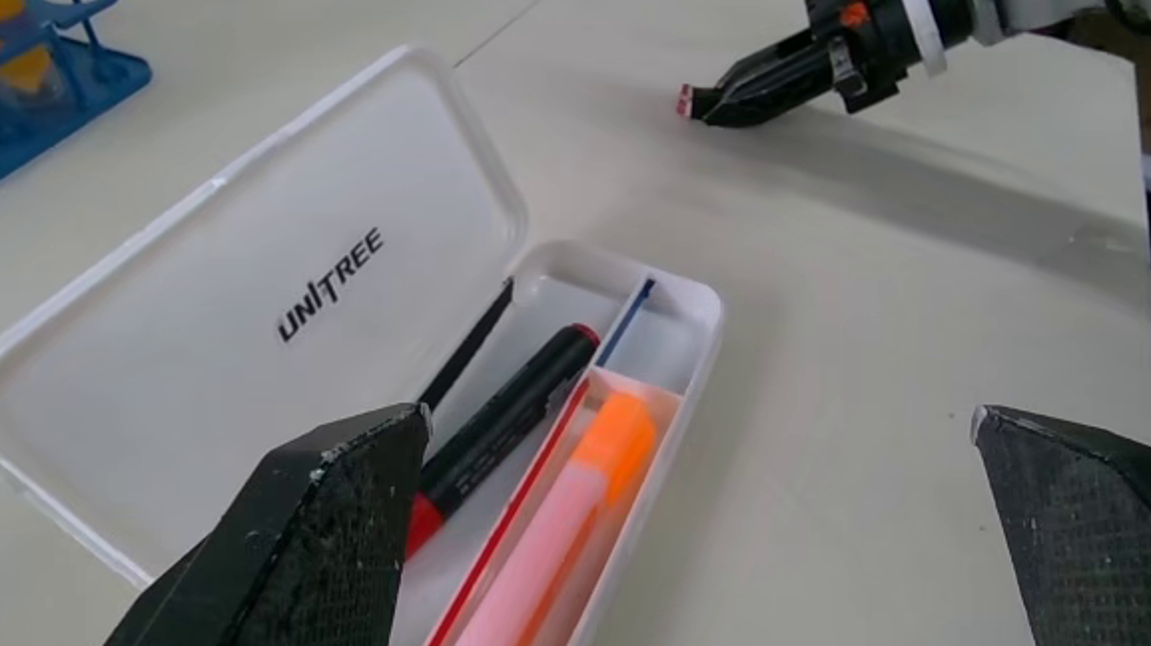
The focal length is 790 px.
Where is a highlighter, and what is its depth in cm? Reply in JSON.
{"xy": [613, 451], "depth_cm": 25.5}
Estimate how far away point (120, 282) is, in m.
0.19
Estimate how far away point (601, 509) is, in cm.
24.6
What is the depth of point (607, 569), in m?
0.24
